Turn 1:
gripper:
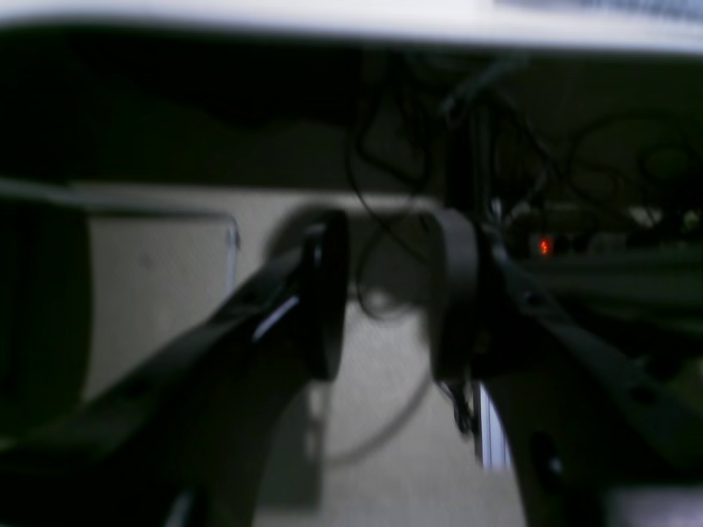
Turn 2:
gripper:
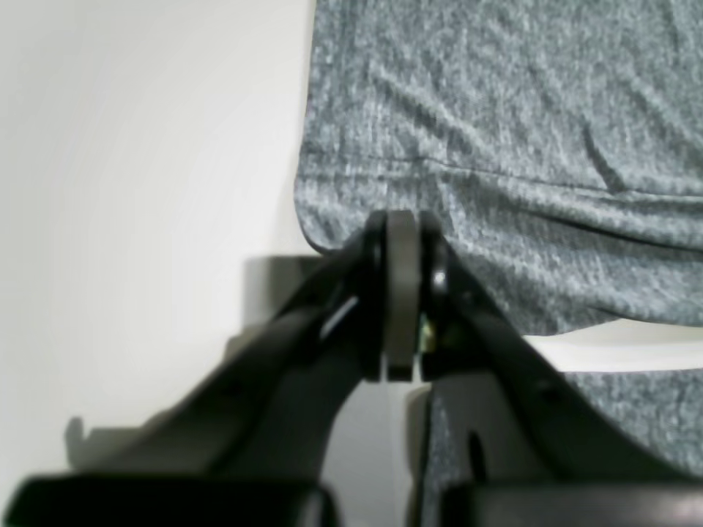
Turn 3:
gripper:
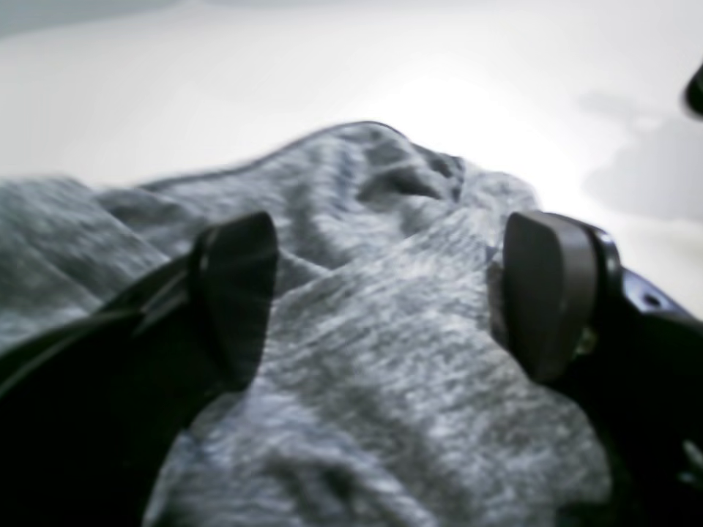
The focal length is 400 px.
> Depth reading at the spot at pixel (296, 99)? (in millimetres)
roughly 225 mm
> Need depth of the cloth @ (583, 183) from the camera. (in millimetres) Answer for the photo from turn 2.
roughly 155 mm
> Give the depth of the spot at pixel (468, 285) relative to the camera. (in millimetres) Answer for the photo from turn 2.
roughly 90 mm
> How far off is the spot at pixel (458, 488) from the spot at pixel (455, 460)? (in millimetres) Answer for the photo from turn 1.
roughly 36 mm
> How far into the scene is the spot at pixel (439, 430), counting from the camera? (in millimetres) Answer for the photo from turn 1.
roughly 491 mm
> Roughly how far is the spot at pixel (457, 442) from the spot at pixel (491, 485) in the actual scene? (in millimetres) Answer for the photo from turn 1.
roughly 69 mm
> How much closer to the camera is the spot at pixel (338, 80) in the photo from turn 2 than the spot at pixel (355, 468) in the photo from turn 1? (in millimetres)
322 mm
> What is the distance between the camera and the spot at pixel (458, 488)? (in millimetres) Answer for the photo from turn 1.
roughly 485 mm
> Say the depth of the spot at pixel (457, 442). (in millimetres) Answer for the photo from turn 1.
roughly 488 mm
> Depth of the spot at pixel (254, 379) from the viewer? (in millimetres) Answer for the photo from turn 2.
roughly 67 mm
